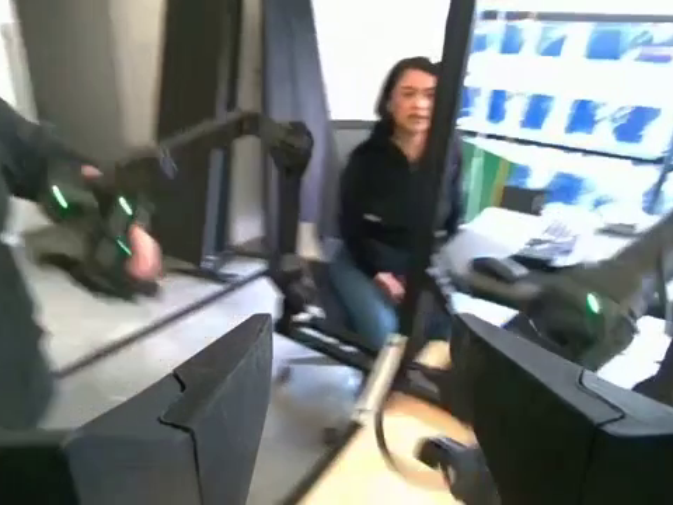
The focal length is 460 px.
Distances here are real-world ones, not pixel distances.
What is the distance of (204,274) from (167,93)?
3.813 ft

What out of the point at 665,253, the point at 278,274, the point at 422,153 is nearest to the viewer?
the point at 665,253

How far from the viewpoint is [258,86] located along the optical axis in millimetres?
2681

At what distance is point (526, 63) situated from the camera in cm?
328.9

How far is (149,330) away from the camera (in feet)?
7.54

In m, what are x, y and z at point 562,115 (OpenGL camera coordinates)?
(1.614, 0.976, -3.261)

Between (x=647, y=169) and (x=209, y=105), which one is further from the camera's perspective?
(x=647, y=169)

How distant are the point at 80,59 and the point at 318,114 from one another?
1.60 metres

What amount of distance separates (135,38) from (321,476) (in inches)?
126.56

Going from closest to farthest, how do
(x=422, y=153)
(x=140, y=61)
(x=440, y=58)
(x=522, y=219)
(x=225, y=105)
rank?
1. (x=440, y=58)
2. (x=422, y=153)
3. (x=522, y=219)
4. (x=225, y=105)
5. (x=140, y=61)

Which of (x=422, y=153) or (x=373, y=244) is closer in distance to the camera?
(x=422, y=153)

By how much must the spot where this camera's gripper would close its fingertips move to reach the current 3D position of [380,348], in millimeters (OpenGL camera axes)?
(75, -164, -755)

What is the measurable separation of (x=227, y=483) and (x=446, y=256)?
1132 mm

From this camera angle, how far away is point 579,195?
3334 millimetres

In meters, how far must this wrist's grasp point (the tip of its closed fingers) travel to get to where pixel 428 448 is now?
0.40

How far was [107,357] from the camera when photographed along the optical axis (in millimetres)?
2066

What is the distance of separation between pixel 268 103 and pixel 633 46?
236.5cm

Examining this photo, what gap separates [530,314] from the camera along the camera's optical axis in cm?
41.3

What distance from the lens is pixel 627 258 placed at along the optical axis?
16.59 inches

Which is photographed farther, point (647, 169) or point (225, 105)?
point (647, 169)

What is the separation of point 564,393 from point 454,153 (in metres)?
0.60

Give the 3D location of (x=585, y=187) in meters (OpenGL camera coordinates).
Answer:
(1.792, 0.470, -3.299)

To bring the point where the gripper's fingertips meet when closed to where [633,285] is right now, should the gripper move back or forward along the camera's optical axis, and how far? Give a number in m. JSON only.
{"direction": "forward", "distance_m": 0.289}

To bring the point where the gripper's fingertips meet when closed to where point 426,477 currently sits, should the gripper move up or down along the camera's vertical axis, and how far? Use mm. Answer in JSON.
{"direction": "down", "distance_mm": 296}

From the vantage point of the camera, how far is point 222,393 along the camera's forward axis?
0.07 m

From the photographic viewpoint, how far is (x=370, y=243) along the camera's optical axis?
150.5 cm

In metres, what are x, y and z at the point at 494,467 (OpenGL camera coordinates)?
(0.030, -0.041, -0.088)
